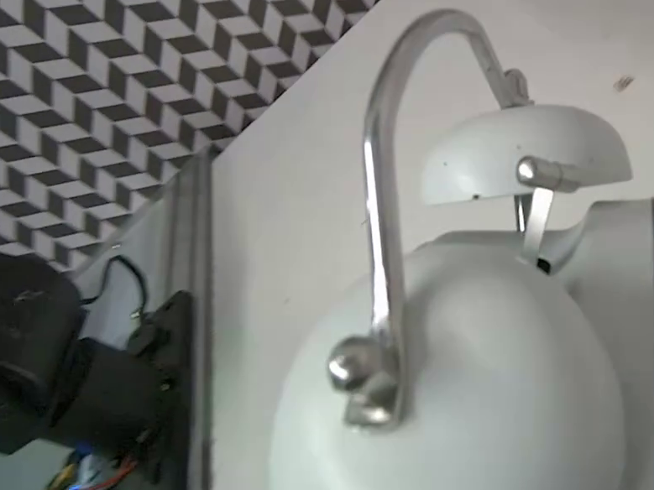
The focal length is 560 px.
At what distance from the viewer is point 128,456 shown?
0.402 meters

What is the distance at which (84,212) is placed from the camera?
66.3 centimetres

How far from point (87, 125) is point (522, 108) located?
573 mm

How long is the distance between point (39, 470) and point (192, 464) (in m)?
0.180

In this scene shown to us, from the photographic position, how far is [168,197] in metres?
0.617

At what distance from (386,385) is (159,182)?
24.42 inches

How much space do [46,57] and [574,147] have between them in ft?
1.842

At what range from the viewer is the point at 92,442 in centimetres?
38.9

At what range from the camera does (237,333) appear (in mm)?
397

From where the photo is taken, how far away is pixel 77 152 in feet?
2.026

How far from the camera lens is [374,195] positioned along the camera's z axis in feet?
0.249

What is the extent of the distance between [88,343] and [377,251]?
365mm

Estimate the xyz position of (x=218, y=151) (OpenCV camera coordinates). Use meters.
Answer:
(-0.109, -0.095, 0.629)

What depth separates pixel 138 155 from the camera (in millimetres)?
630

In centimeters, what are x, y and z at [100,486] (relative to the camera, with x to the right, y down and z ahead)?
(-14.0, 14.3, 40.9)

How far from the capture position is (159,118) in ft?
1.995

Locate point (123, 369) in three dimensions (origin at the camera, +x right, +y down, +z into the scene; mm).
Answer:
(-126, 74, 402)

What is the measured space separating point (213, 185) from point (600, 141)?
1.590 feet
